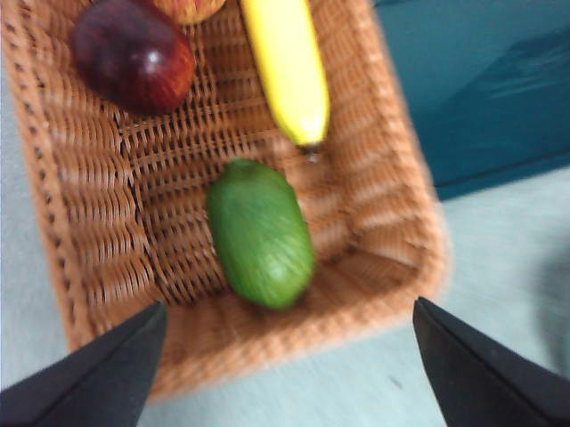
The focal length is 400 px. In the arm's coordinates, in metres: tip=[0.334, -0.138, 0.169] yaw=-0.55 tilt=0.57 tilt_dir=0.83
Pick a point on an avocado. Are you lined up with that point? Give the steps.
Avocado: at (260, 233)
Going straight down, the gripper lands at: (273, 305)
Gap right in the picture ≈ -0.008 m
Gap up in the picture ≈ 0.036 m
Picture right, in the arm's axes = (cos(yaw), sin(yaw)) = (cos(-0.55), sin(-0.55)) = (0.853, -0.523)
Picture up, in the arm's axes = (-sin(yaw), cos(yaw)) = (0.523, 0.853)
Move = gap right · picture right + gap up · picture up = -0.008 · (0.853, -0.523) + 0.036 · (0.523, 0.853) = (0.012, 0.035) m
New position = tip + move = (0.334, -0.138) + (0.012, 0.035) = (0.346, -0.103) m
Length of the move = √(0.012² + 0.035²) = 0.037 m
Lined up (within 0.02 m)? 0.037 ≥ 0.02, so no
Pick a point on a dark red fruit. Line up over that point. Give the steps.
Dark red fruit: at (134, 55)
Going straight down, the gripper lands at: (273, 305)
Gap right in the picture ≈ -0.073 m
Gap up in the picture ≈ 0.124 m
Picture right, in the arm's axes = (cos(yaw), sin(yaw)) = (cos(-0.55), sin(-0.55)) = (0.853, -0.523)
Picture up, in the arm's axes = (-sin(yaw), cos(yaw)) = (0.523, 0.853)
Move = gap right · picture right + gap up · picture up = -0.073 · (0.853, -0.523) + 0.124 · (0.523, 0.853) = (0.003, 0.144) m
New position = tip + move = (0.334, -0.138) + (0.003, 0.144) = (0.337, 0.006) m
Length of the move = √(0.003² + 0.144²) = 0.144 m
Lined up before the move (within 0.02 m)? 0.144 ≥ 0.02, so no
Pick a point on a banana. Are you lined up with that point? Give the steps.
Banana: at (287, 67)
Going straight down, the gripper lands at: (273, 305)
Gap right in the picture ≈ 0.007 m
Gap up in the picture ≈ 0.136 m
Picture right, in the arm's axes = (cos(yaw), sin(yaw)) = (cos(-0.55), sin(-0.55)) = (0.853, -0.523)
Picture up, in the arm's axes = (-sin(yaw), cos(yaw)) = (0.523, 0.853)
Move = gap right · picture right + gap up · picture up = 0.007 · (0.853, -0.523) + 0.136 · (0.523, 0.853) = (0.077, 0.112) m
New position = tip + move = (0.334, -0.138) + (0.077, 0.112) = (0.411, -0.026) m
Length of the move = √(0.077² + 0.112²) = 0.136 m
Lined up (within 0.02 m)? 0.136 ≥ 0.02, so no
